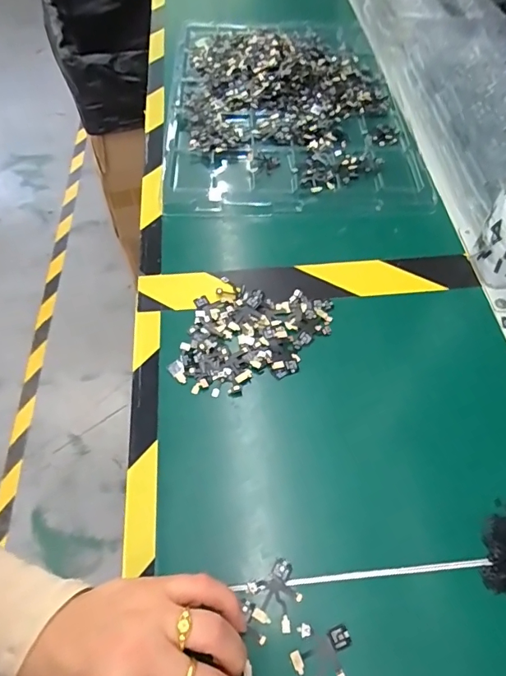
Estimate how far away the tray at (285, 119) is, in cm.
54.2
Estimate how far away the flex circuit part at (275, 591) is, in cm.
27.6
